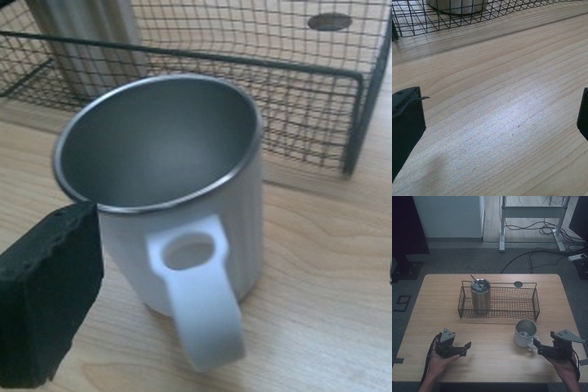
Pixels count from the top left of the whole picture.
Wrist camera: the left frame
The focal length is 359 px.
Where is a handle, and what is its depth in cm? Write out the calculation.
Pixel: (200, 300)
Edge pixels: (180, 226), (223, 364)
Size in the image = √((223 - 180)² + (364 - 226)²) = 145 px
True size ≈ 4.8 cm
Depth = focal length × true size / size in the image = 359 × 4.8 / 145 = 11.9 cm
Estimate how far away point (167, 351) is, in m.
0.19
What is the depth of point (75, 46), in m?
0.31
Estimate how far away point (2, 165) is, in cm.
31.5
